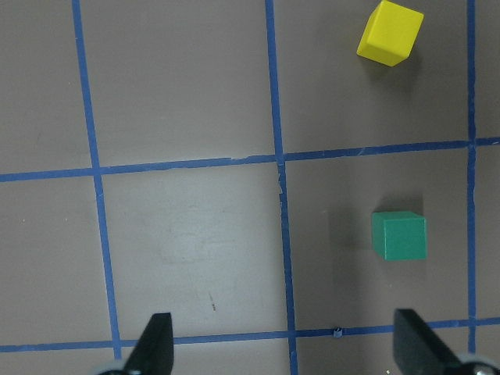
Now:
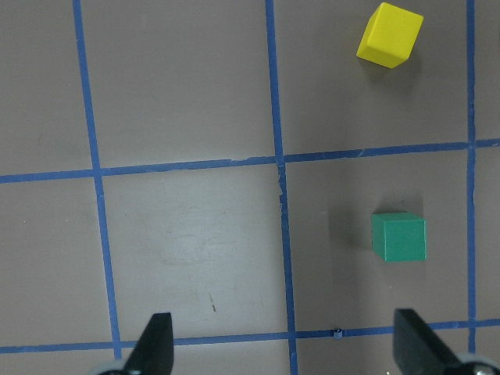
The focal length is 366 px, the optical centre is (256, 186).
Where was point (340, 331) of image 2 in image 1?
[340, 330]
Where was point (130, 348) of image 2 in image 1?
[130, 347]
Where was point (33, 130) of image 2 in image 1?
[32, 129]
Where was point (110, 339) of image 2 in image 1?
[110, 338]
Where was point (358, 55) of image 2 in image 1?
[358, 53]
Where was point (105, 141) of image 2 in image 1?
[105, 140]
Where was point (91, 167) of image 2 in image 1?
[90, 166]
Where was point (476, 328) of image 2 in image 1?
[477, 327]
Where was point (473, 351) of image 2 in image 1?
[473, 350]
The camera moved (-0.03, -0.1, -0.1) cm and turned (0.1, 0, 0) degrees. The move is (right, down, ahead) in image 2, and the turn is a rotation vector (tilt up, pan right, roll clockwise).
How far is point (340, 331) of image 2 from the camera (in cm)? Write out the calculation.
Same point in image 1: (340, 330)
Lens distortion: small
Corrected for the turn = (340, 330) rotated by (-0.1, 0, 0) degrees = (340, 331)
Parallax in x = 340 − 340 = 0 px, too small to triangulate
Estimated depth ≈ 50.2 cm
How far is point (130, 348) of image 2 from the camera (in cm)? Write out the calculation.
Same point in image 1: (130, 347)
Lens distortion: small
Corrected for the turn = (130, 347) rotated by (-0.1, 0, 0) degrees = (130, 348)
Parallax in x = 130 − 130 = 0 px, too small to triangulate
Estimated depth ≈ 51.6 cm
